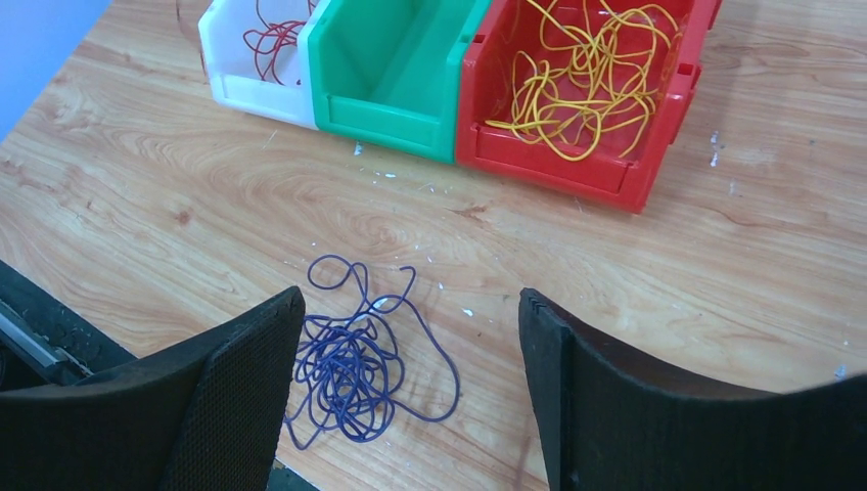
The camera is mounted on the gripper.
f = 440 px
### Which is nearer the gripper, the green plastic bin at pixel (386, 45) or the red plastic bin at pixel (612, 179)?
The red plastic bin

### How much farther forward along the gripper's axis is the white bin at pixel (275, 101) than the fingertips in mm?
Roughly 236 mm

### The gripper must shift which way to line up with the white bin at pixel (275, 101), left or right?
Left

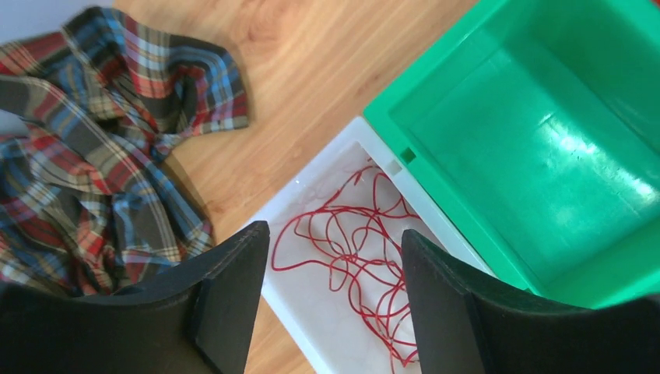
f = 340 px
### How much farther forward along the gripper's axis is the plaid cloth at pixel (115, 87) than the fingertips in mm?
Roughly 179 mm

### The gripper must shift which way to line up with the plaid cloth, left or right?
Left

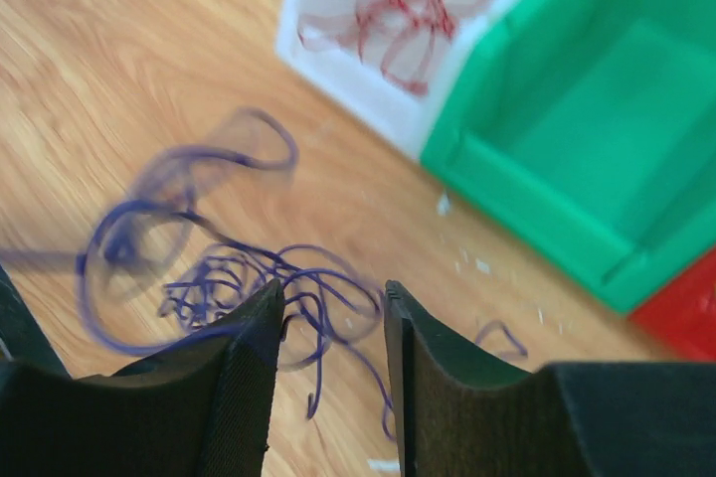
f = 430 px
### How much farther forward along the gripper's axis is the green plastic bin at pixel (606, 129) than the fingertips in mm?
Roughly 122 mm

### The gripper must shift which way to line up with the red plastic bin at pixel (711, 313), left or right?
Right

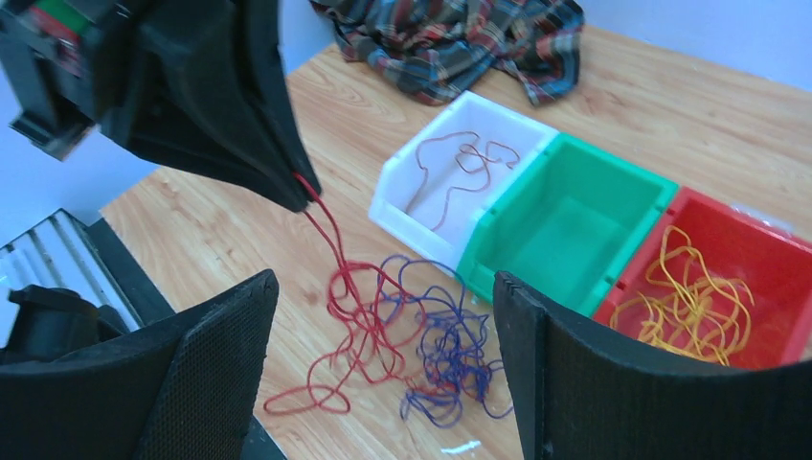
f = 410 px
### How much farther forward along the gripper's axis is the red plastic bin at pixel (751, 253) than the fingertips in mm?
Roughly 130 mm

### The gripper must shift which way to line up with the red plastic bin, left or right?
Right

